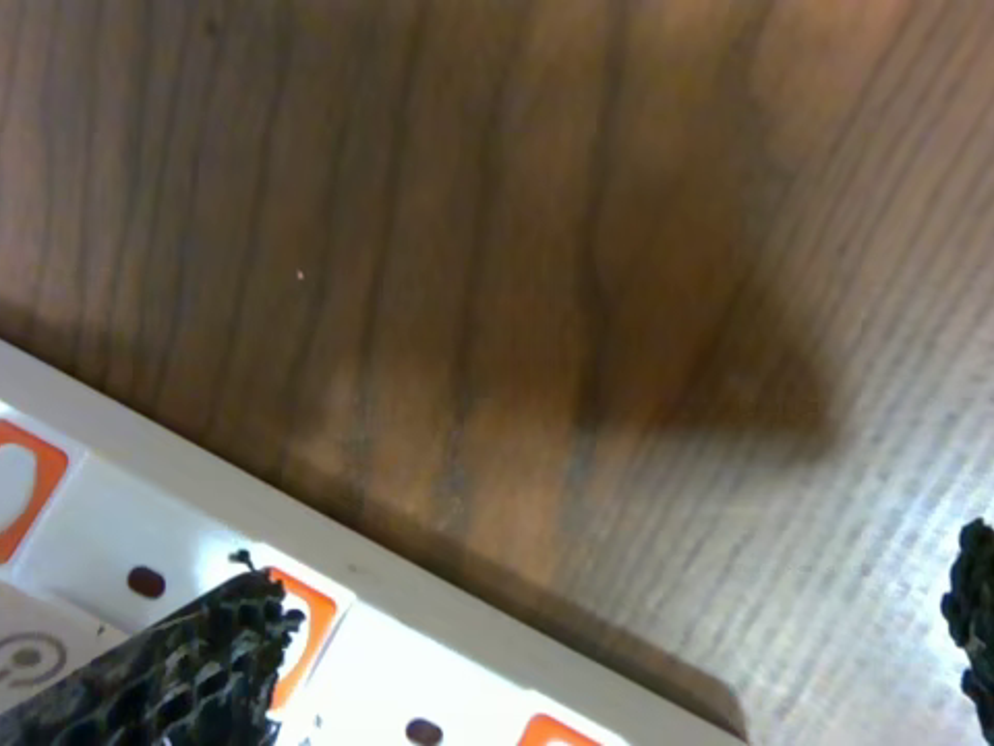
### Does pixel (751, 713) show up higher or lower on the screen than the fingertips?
lower

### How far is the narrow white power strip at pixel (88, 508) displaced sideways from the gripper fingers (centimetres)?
8.8 centimetres to the left

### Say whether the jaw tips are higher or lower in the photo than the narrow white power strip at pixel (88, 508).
lower

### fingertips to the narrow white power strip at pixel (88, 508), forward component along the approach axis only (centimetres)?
2.3 centimetres

